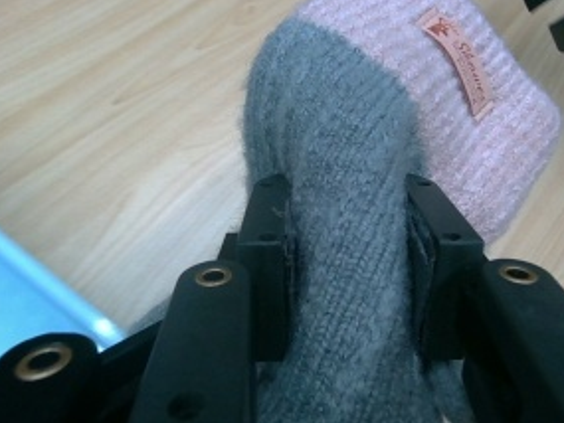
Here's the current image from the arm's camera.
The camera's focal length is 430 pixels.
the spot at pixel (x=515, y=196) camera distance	5.5 in
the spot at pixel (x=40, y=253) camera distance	9.6 in
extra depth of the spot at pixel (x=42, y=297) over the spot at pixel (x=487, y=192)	3.9 in
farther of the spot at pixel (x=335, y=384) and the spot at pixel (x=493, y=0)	The spot at pixel (x=493, y=0)
